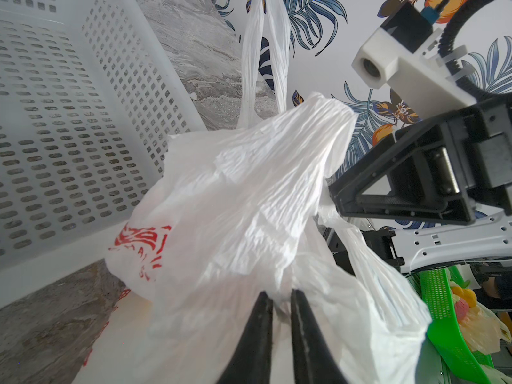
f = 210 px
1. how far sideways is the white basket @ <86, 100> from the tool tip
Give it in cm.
25.7 to the left
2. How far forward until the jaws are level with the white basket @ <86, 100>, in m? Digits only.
0.233
